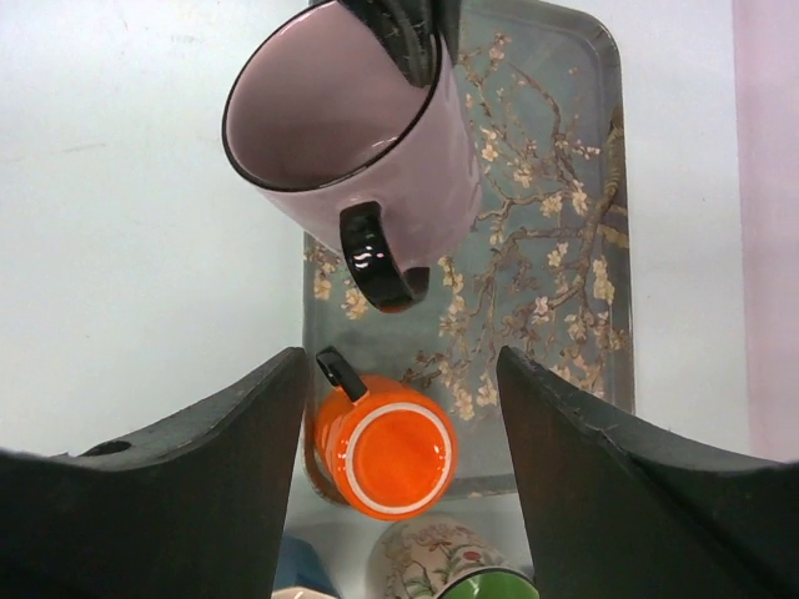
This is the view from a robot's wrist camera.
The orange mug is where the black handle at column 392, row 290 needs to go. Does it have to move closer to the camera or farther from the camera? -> Farther.
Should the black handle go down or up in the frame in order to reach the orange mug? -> Down.
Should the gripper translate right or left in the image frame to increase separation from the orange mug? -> Right.
